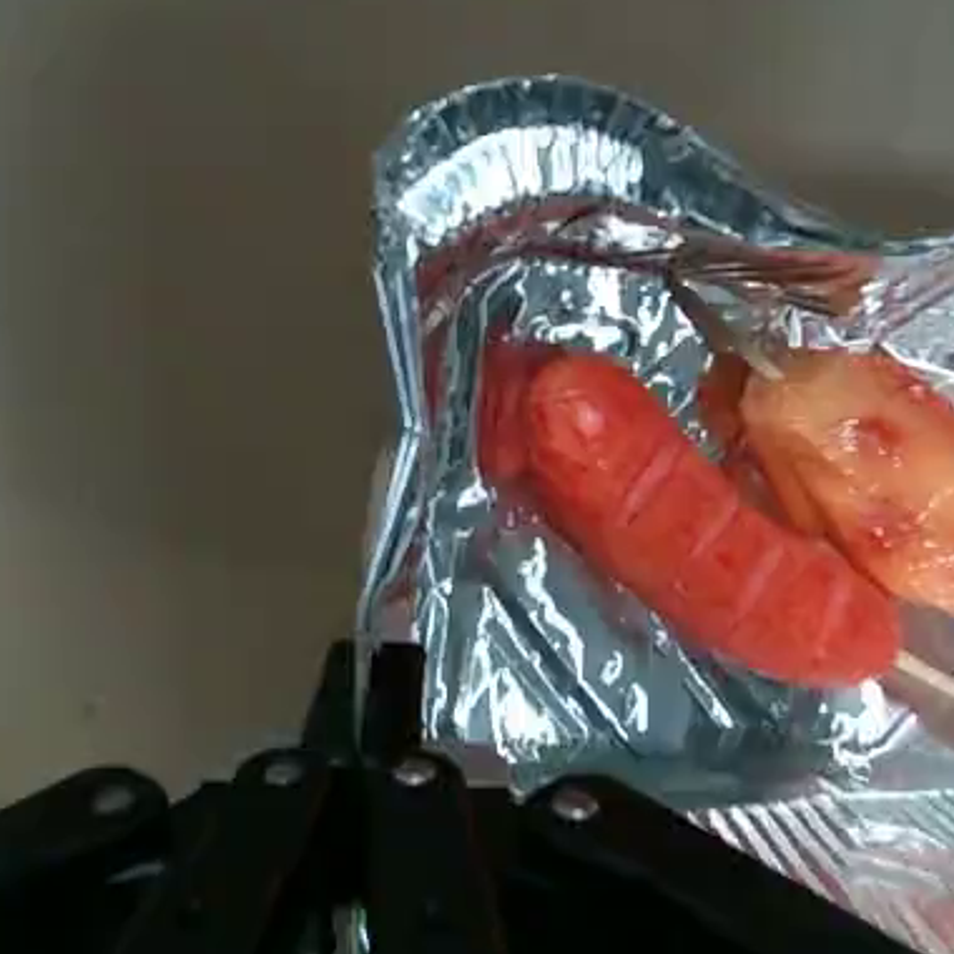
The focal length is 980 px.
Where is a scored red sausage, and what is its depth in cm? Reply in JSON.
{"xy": [746, 591], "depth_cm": 18.0}
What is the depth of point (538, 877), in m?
0.10
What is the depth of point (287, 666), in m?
0.24
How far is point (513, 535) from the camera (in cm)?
18.1
